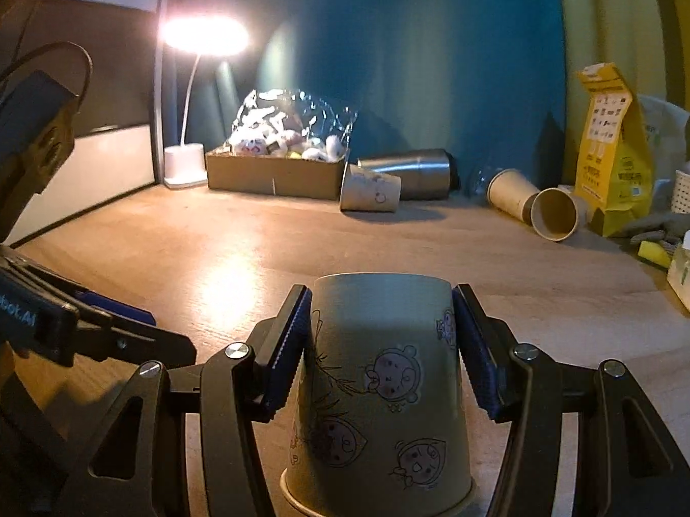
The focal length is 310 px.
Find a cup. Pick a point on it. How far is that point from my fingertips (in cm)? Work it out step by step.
Where the fingertips would meet: pixel (380, 298), depth ≈ 12.9 cm
Cup: pixel (366, 191), depth ≈ 46.2 cm
Ahead = object depth - fingertip depth = 46.2 - 12.9 = 33.3 cm
Right of the fingertips ≈ -1.7 cm
Down from the fingertips ≈ -6.8 cm
Distance = √(ahead² + right² + down²) = √(33.3² + (-1.7)² + (-6.8)²) = 34.0 cm
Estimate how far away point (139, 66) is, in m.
0.445
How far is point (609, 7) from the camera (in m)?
0.371
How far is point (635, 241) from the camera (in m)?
0.307
